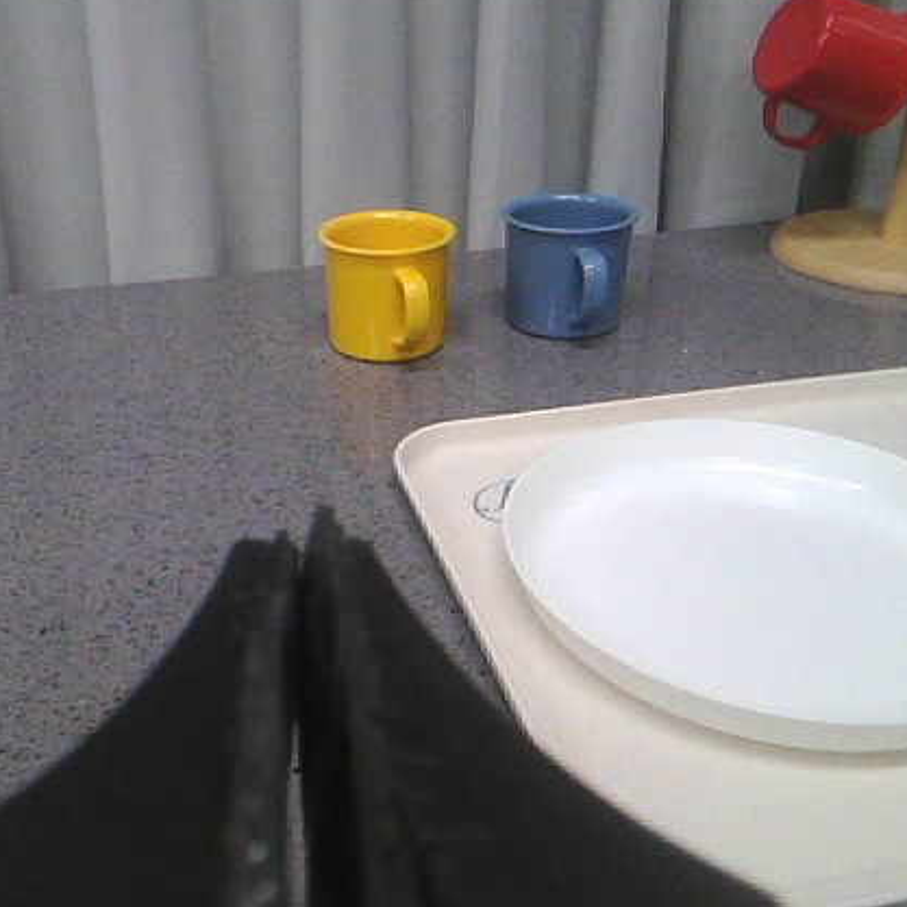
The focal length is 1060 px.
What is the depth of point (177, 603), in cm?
39.7
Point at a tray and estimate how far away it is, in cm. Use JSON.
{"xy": [881, 834], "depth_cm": 29.0}
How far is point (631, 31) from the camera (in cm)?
72.7
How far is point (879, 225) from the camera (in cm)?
71.9
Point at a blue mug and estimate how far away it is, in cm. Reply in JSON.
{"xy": [568, 238], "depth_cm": 58.1}
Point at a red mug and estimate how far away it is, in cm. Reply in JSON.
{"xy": [838, 57], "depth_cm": 61.6}
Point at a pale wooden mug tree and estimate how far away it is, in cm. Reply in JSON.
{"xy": [905, 249], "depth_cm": 69.6}
